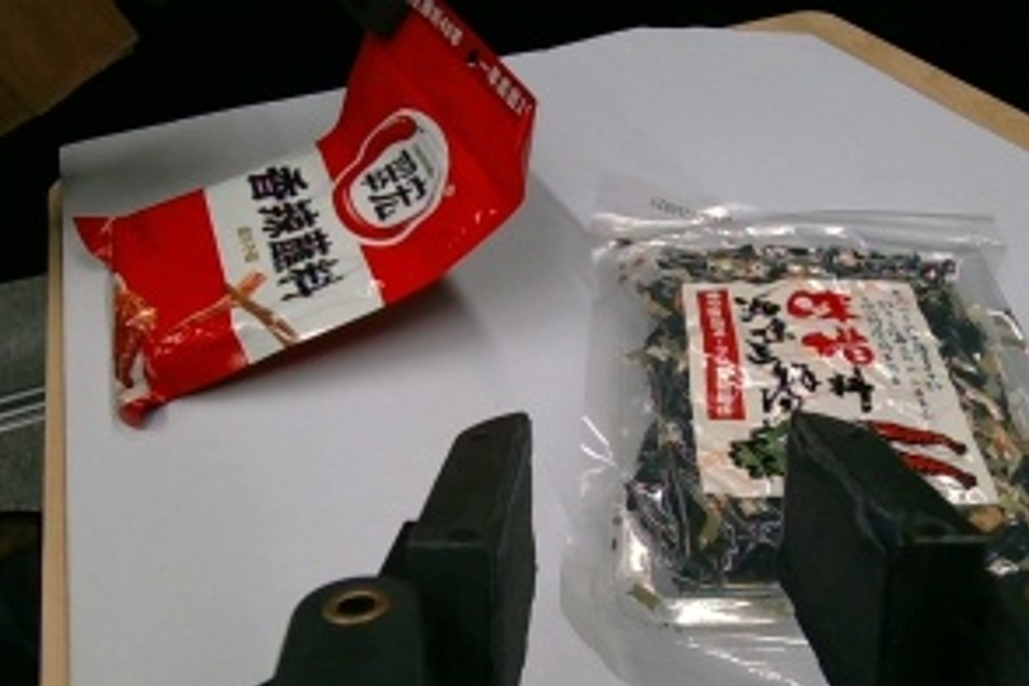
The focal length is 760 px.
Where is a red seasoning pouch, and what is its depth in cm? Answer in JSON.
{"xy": [309, 211], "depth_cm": 35.6}
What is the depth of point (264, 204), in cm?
36.5
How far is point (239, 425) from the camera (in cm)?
29.9
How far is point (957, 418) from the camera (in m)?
0.27
